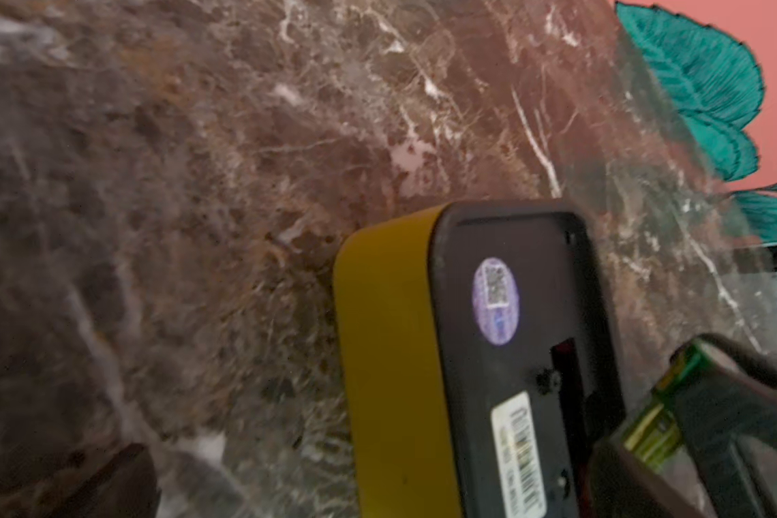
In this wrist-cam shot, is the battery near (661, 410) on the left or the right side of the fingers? I'd say right.
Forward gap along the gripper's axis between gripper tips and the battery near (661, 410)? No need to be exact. The battery near (661, 410): 3 centimeters.
